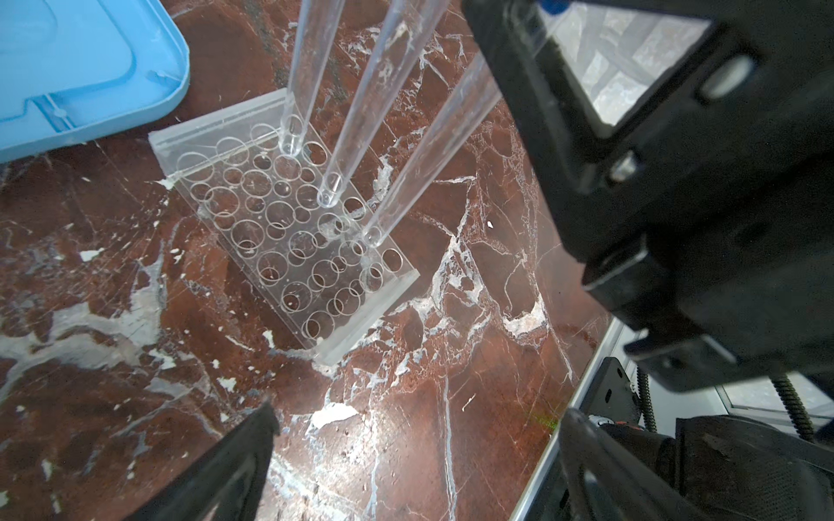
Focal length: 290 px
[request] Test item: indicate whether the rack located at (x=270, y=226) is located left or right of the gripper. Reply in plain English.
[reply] With the gripper as reference, the rack located at (x=270, y=226) sits to the left.
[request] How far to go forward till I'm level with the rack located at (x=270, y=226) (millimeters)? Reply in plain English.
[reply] The gripper's remaining advance to be level with the rack located at (x=270, y=226) is 111 mm.
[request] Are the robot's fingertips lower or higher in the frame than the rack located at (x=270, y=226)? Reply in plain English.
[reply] In the frame, the robot's fingertips appear lower than the rack located at (x=270, y=226).
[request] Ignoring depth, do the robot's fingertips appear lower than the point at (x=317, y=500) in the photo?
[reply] No.
